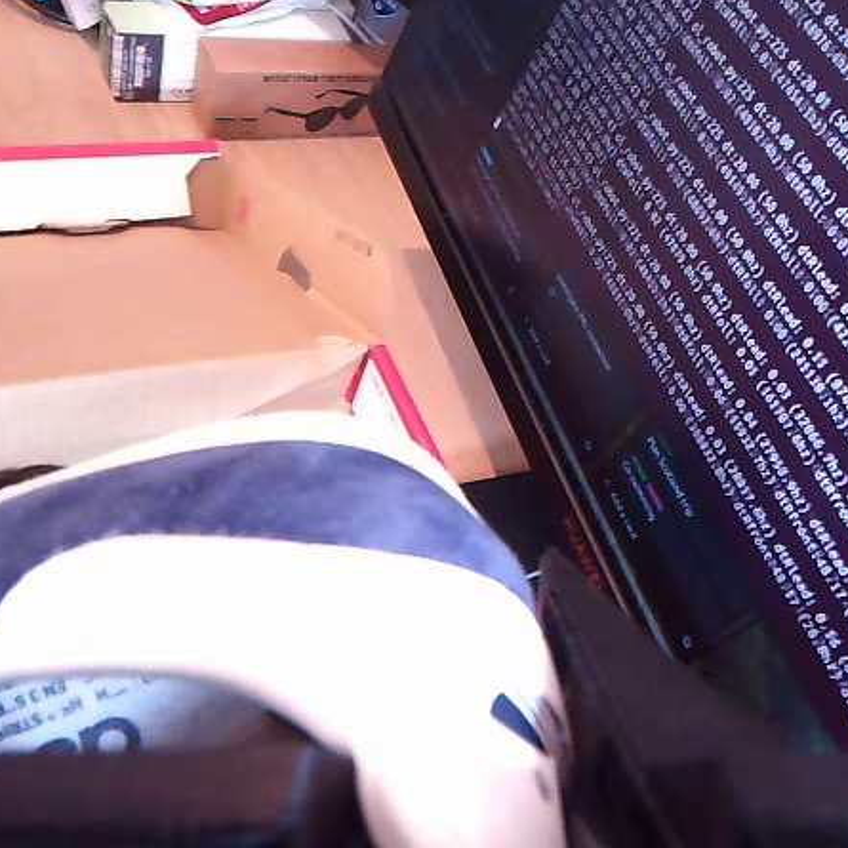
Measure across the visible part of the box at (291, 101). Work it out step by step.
True span ≈ 5.8 cm
Edge pixels: (290, 136), (293, 45)
Span in the image = sqrt((293 - 290)^2 + (136 - 45)^2) = 91 px
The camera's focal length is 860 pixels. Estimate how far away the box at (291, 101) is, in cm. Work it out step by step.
Distance from the camera = focal length * true span / span in the image = 860 * 5.8 / 91 = 54.8 cm
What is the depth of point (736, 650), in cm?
28.0
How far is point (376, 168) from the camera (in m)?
0.610
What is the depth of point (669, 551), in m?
0.302
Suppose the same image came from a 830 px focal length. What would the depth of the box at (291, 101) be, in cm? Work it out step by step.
Distance from the camera = focal length * true span / span in the image = 830 * 5.8 / 91 = 52.9 cm
